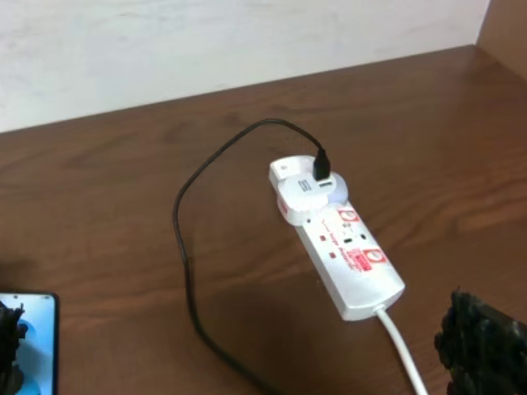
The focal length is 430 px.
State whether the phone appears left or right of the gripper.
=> left
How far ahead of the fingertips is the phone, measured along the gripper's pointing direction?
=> around 20.8 cm
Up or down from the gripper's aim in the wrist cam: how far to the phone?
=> 22.5 cm down
